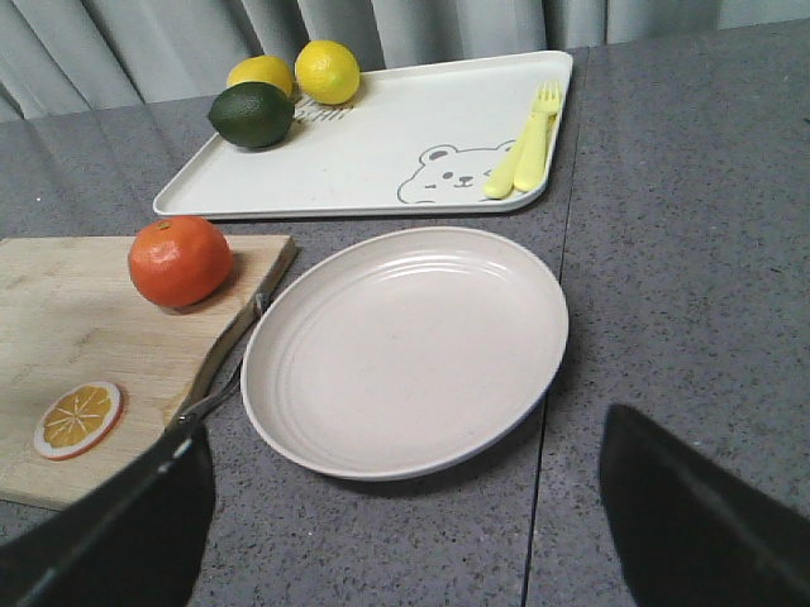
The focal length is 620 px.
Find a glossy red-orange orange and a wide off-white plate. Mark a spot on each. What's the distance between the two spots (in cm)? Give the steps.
Glossy red-orange orange: at (181, 258), depth ≈ 44.2 cm
Wide off-white plate: at (411, 348), depth ≈ 38.8 cm
Offset in the image plane ≈ 17.4 cm
Depth offset = 44.2 - 38.8 = 5.4 cm
Total distance = √(offset in the image plane² + depth offset²) = √(17.4² + 5.4²) = 18.2 cm
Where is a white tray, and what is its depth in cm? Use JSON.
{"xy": [423, 127], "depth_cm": 60.7}
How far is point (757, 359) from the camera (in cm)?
31.8
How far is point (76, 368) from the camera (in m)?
0.45
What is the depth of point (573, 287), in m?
0.39
